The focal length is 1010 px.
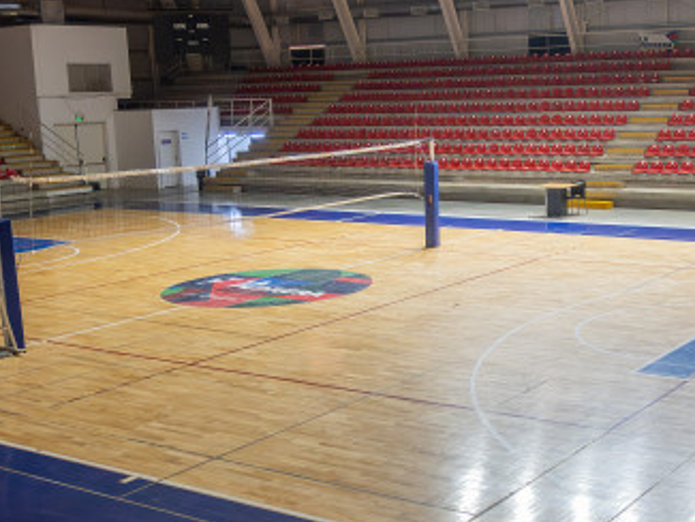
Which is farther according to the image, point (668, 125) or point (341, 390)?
point (668, 125)

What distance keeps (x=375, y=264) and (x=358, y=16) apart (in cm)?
1820

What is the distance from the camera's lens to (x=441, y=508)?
251 inches

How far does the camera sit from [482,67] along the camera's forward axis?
94.8 ft

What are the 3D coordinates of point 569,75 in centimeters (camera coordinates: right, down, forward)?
(604, -506, 2695)

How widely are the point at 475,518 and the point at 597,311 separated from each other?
597 centimetres

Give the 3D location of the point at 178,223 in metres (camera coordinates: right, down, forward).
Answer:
(-3.46, -0.79, 22.09)

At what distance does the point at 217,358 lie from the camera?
1058cm

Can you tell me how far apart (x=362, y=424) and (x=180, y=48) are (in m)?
25.8

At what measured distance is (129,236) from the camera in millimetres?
20333

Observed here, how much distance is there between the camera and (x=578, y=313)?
11608mm

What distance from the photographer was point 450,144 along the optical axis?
85.0 feet

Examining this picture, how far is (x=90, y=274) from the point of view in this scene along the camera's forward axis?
16.1m

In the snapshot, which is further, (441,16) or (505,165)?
(441,16)

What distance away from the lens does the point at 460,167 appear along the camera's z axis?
25.0 m

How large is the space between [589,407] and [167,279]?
338 inches

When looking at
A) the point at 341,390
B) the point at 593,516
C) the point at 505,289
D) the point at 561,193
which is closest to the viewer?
the point at 593,516

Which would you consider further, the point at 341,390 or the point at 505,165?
the point at 505,165

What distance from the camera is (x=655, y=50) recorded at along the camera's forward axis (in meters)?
26.2

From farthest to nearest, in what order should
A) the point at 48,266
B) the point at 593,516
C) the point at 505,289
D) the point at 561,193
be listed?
the point at 561,193
the point at 48,266
the point at 505,289
the point at 593,516

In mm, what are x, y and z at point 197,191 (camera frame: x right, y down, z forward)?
(-4059, -1937, 29207)

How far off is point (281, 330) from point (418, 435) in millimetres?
4066

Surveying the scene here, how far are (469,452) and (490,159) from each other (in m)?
18.0
